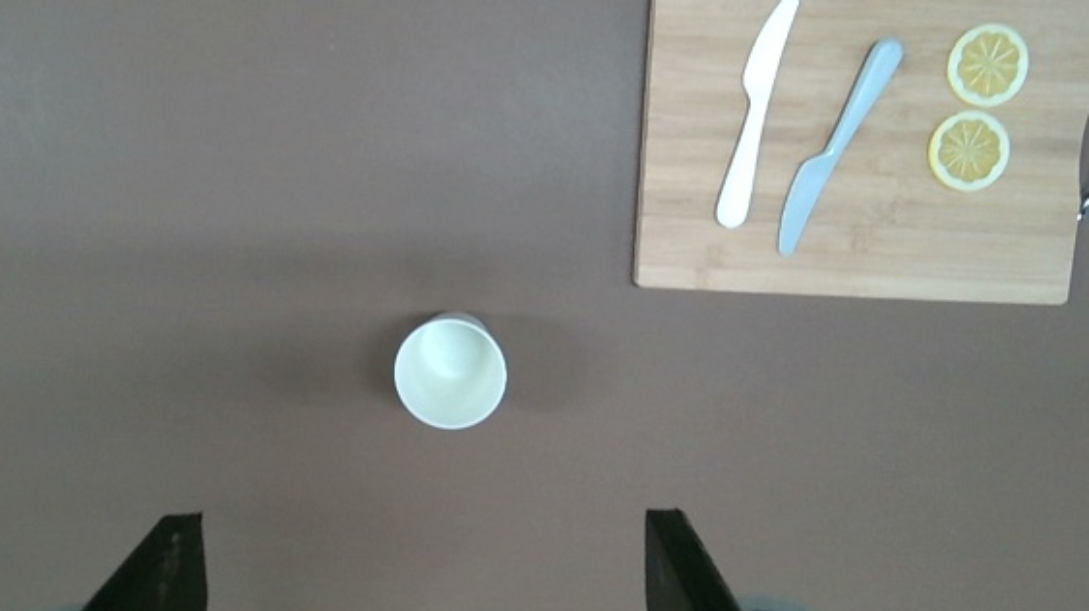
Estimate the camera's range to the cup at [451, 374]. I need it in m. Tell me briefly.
Measured from the camera, the cup at [451, 374] is 0.55 m away.
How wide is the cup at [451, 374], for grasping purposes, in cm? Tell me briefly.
A grasp on the cup at [451, 374] requires a jaw opening of about 8 cm.
